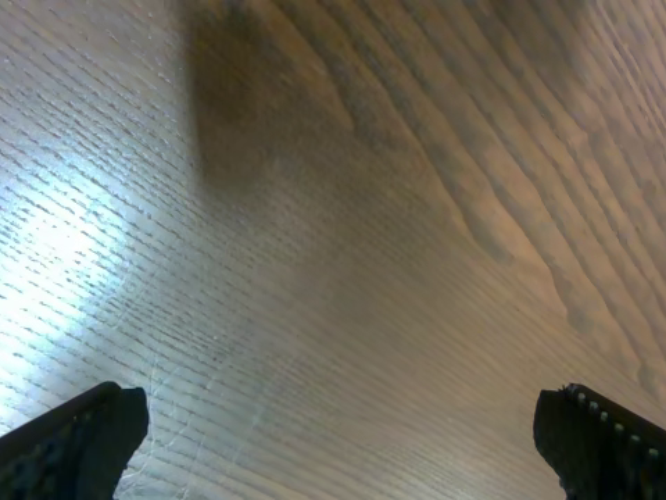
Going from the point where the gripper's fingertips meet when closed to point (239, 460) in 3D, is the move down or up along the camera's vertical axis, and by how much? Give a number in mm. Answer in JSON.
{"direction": "down", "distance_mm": 70}

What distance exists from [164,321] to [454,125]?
0.146 m

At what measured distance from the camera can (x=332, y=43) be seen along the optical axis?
0.165 metres

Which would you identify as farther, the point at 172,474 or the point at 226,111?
the point at 172,474

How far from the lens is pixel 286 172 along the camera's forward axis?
0.584ft

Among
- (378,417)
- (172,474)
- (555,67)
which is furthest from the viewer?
(378,417)

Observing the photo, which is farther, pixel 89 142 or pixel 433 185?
pixel 433 185

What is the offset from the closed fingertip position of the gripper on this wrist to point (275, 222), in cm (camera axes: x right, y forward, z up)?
(-2.5, 8.9, 4.5)

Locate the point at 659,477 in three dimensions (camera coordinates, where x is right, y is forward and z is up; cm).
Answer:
(4.9, 6.5, -3.4)

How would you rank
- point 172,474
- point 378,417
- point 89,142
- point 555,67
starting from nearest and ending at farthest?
point 89,142
point 555,67
point 172,474
point 378,417

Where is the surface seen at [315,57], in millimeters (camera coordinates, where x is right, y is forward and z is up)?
(-6, 165, 71)

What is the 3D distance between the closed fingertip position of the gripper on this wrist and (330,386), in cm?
12.9

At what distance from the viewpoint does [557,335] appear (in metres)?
0.247

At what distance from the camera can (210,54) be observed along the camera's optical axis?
0.514 feet

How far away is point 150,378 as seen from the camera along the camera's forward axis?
195 mm

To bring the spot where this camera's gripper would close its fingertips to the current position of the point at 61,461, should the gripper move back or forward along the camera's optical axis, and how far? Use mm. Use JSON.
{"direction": "back", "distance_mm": 18}

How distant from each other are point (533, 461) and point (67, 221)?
29.2cm

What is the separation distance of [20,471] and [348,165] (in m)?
0.144

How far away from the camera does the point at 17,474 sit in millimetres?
67

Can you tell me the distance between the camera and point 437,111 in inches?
7.25

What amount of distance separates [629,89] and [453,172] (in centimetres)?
9.4

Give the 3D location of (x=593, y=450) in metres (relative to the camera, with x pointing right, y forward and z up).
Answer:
(0.049, 0.083, -0.038)

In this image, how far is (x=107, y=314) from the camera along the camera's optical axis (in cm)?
18.0

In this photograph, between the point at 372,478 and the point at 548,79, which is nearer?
the point at 548,79

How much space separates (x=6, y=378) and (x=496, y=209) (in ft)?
0.716

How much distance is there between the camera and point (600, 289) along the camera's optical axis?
243 mm
